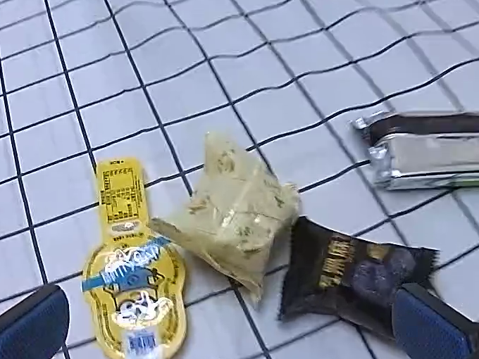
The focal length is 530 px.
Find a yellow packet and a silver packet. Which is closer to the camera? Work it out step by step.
Yellow packet: at (135, 300), depth ~ 25.1 cm
Silver packet: at (449, 156), depth ~ 28.1 cm
Depths: 25.1 < 28.1
Answer: yellow packet
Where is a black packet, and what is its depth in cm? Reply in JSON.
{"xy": [350, 276], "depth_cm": 23.5}
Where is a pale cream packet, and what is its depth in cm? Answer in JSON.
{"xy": [237, 223], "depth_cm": 23.7}
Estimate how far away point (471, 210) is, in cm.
28.6
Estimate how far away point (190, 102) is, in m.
0.335
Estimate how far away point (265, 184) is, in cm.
25.7
